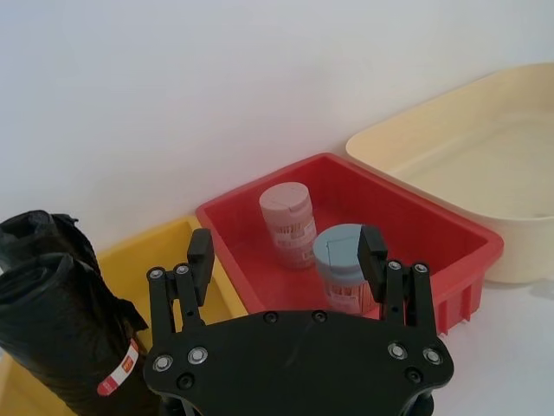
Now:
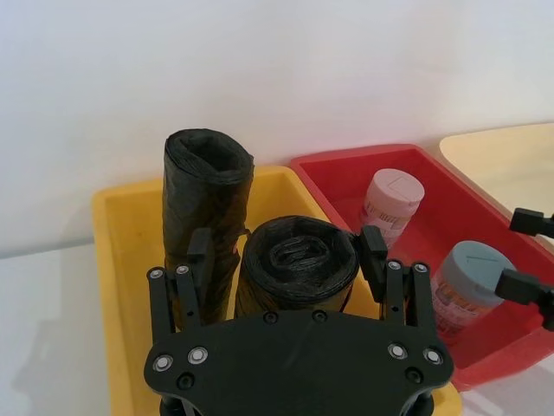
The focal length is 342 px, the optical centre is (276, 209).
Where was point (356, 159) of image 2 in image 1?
[261, 186]
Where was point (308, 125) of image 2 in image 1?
[194, 173]
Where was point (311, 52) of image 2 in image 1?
[155, 117]
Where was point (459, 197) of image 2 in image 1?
[365, 185]
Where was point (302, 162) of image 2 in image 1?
[207, 206]
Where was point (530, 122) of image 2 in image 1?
[455, 87]
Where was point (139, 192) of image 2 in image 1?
hidden
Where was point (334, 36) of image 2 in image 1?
[170, 97]
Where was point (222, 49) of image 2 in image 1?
[75, 144]
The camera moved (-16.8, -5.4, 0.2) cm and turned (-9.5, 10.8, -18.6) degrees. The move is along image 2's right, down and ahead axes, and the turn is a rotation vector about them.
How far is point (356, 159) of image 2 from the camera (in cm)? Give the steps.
In image 1: (261, 186)
Lens distortion: small
With the camera's turn undone = (261, 186) rotated by (9.5, -10.8, 18.6) degrees = (213, 113)
Shift in x = 213 − 356 = -143 px
Pixels from centre = 213 − 276 = -63 px
Depth = (focal length × move right − pixels from centre × move ahead) ÷ shift = (342 × (-16.8) − (-63) × 0.2) ÷ (-143) = (-5745.6 − (-12.6)) ÷ (-143) = -5733 ÷ (-143) = 40.1 cm
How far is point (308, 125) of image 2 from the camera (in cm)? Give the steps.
In image 1: (194, 173)
Lens distortion: small
With the camera's turn undone = (194, 173) rotated by (9.5, -10.8, 18.6) degrees = (146, 72)
Shift in x = 146 − 308 = -162 px
Pixels from centre = 146 − 276 = -130 px
Depth = (focal length × move right − pixels from centre × move ahead) ÷ shift = (342 × (-16.8) − (-130) × 0.2) ÷ (-162) = (-5745.6 − (-26)) ÷ (-162) = -5719.6 ÷ (-162) = 35.3 cm
